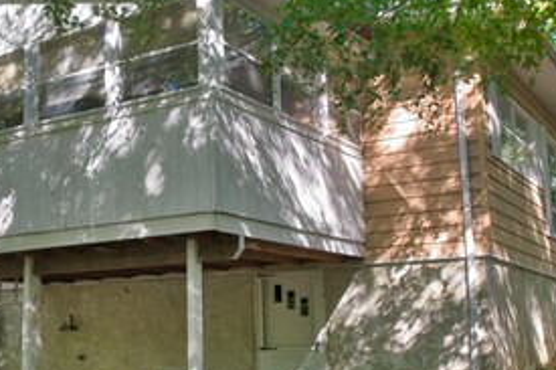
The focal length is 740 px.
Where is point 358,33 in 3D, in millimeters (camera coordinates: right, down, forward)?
(903, -1751, 8917)

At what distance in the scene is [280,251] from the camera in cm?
841

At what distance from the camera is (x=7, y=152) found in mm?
8491

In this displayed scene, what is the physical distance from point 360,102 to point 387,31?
1801 millimetres

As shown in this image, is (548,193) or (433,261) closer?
(433,261)

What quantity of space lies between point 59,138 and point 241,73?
2.16 m

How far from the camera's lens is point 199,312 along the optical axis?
739 cm

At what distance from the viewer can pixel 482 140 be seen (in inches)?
381

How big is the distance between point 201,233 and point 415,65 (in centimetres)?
284

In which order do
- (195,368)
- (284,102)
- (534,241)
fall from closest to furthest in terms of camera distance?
(195,368) → (284,102) → (534,241)

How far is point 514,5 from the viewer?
7.80 m

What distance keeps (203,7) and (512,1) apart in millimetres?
3072

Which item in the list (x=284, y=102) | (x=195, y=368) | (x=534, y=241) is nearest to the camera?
(x=195, y=368)

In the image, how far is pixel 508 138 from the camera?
37.1 ft

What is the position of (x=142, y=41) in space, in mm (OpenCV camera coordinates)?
(-1507, -1581, 8152)

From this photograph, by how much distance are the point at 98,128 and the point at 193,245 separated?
5.65 ft

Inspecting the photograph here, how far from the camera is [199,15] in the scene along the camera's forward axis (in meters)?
7.74

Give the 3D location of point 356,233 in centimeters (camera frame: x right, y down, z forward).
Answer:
(98, 63, 975)

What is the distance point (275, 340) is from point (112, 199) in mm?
3783

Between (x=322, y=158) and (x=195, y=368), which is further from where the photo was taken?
(x=322, y=158)

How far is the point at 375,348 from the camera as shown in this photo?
9687mm

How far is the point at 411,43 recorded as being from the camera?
26.9ft

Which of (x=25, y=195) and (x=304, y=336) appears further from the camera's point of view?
(x=304, y=336)
